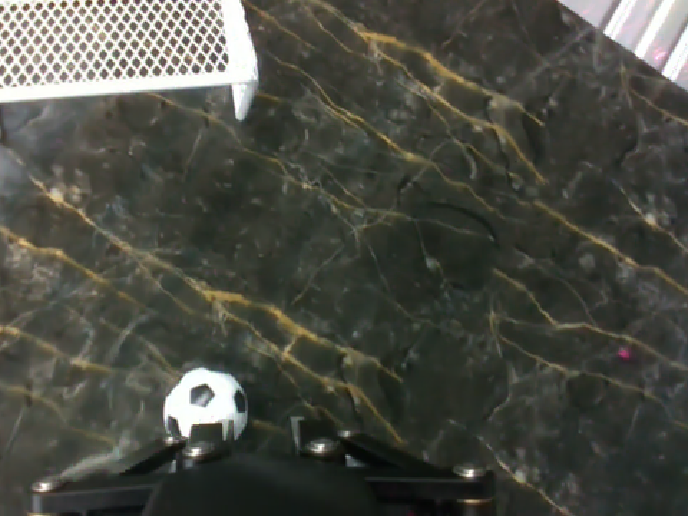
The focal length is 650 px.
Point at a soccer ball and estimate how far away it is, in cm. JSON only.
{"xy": [205, 400], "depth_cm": 26.6}
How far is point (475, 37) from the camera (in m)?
0.327
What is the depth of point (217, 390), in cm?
26.7
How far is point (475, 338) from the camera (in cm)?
31.7
